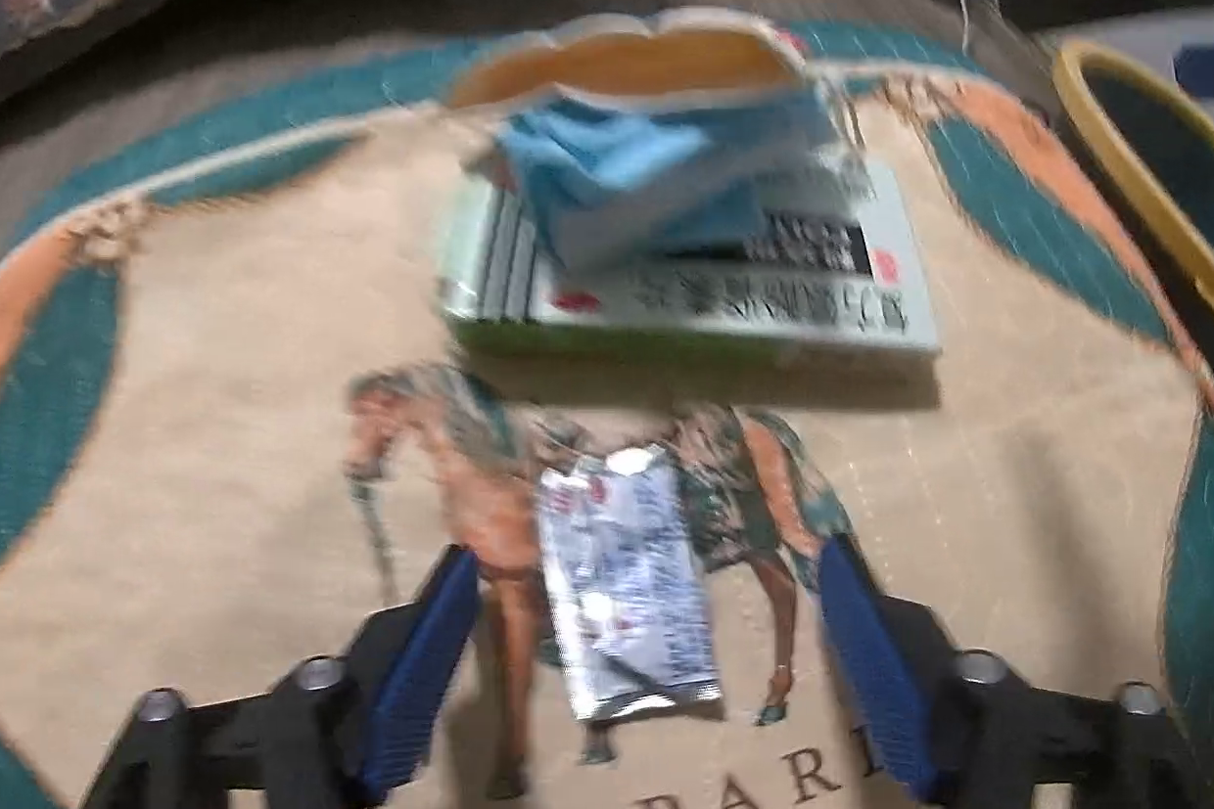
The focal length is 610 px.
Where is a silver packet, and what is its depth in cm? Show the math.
Location: (630, 606)
Edges: (549, 599), (696, 569)
Apparent size = √((696 - 549)² + (599 - 569)²) = 150 px
Physical size ≈ 3.2 cm
Distance from the camera = focal length · physical size / apparent size = 610 · 3.2 / 150 = 13.0 cm
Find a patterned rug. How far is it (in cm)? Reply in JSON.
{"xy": [151, 510], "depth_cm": 11.9}
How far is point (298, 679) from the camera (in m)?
0.068
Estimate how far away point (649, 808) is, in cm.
10.6
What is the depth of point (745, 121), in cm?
12.4
